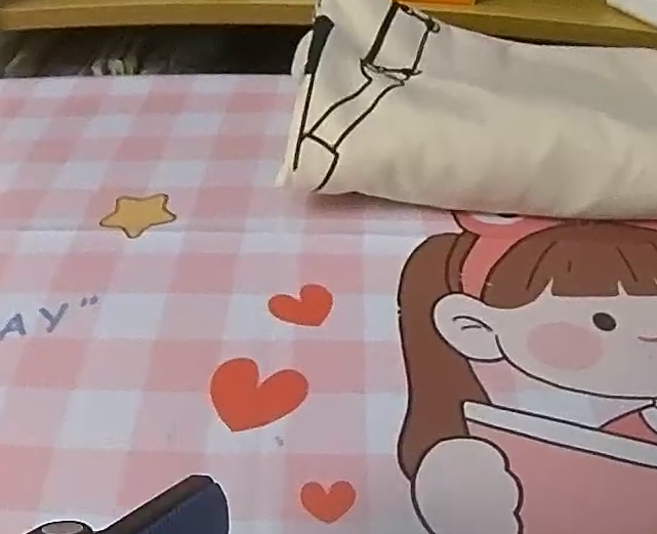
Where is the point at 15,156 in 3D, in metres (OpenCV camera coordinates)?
(-0.170, -0.059, 0.387)

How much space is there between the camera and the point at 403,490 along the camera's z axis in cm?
22.5

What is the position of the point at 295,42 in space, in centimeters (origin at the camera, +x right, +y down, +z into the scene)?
(-2.6, -15.4, 51.5)

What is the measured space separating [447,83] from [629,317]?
5.30 inches

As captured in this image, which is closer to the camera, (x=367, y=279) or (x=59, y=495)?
(x=59, y=495)

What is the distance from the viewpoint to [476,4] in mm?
461

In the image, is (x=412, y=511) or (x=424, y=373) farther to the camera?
(x=424, y=373)

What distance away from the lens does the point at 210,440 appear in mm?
241

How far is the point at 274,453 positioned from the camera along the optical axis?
0.237m

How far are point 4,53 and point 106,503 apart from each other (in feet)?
1.250

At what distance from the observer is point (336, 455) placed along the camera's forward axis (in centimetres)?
23.6

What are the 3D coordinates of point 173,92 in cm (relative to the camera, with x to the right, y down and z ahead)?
(-9.4, -10.2, 44.2)

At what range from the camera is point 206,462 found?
23.3cm

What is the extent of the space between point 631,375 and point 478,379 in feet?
0.189

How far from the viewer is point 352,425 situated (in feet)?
0.804

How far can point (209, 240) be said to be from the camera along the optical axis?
1.069ft

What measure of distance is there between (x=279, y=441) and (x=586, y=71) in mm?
272

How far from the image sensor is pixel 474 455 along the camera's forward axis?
23.4cm

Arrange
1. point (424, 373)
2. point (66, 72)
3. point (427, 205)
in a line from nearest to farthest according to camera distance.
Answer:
point (424, 373), point (427, 205), point (66, 72)

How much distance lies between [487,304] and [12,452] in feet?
0.601

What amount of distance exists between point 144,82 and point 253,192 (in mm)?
150

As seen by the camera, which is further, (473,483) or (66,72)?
(66,72)

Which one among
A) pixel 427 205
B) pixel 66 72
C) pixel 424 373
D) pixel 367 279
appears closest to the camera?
pixel 424 373
